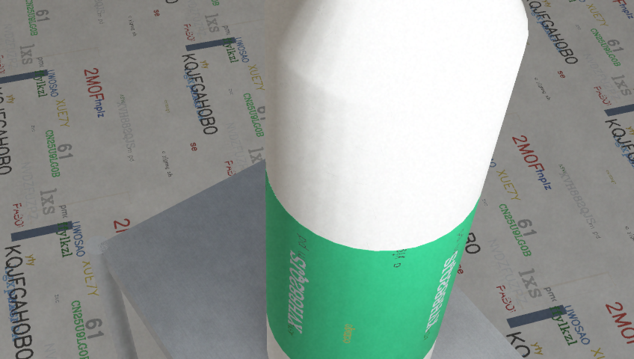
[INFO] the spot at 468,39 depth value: 27.0 centimetres
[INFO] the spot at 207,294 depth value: 49.9 centimetres
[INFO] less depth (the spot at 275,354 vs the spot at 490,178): the spot at 275,354
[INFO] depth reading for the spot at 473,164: 31.3 centimetres
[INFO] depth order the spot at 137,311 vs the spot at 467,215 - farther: the spot at 137,311
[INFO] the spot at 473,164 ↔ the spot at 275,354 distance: 18.2 centimetres
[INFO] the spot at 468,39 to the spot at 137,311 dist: 29.8 centimetres
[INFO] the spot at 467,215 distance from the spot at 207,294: 19.9 centimetres
